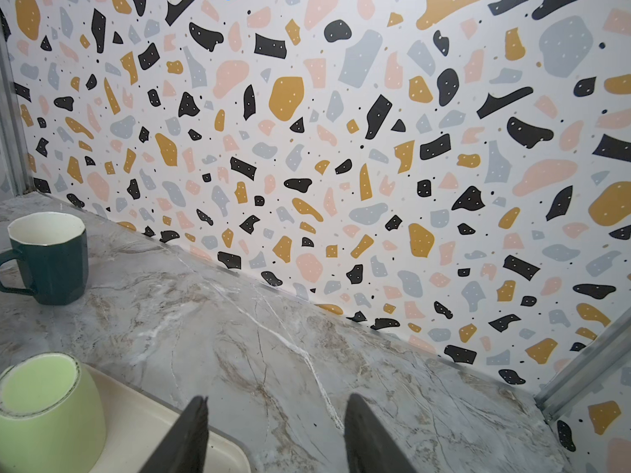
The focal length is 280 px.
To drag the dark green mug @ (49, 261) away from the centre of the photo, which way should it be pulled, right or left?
Left
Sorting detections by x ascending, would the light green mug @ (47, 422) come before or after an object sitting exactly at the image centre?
Before
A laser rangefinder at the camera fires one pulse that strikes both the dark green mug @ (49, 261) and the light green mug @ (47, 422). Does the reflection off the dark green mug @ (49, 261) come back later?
Yes
